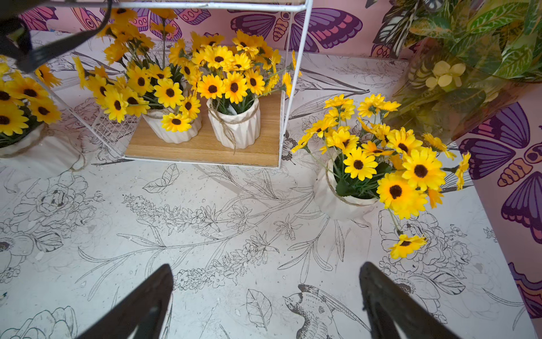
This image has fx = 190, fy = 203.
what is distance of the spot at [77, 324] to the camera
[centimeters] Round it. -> About 25 centimetres from the camera.
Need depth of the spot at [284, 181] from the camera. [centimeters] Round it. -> Roughly 35 centimetres.
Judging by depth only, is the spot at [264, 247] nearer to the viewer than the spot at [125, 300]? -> no
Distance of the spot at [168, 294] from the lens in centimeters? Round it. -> Its depth is about 9 centimetres.
